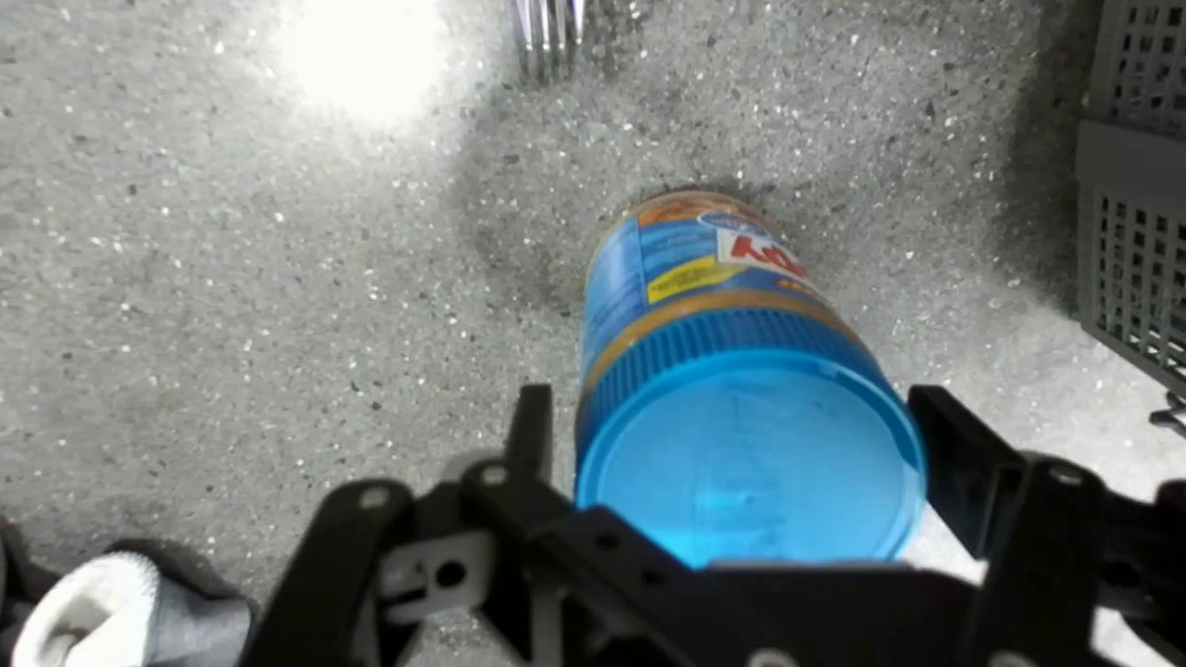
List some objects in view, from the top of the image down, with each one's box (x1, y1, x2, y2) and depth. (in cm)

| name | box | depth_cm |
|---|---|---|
| gray plastic basket | [1077, 0, 1186, 396] | 19.5 |
| white cloth | [11, 552, 161, 667] | 29.9 |

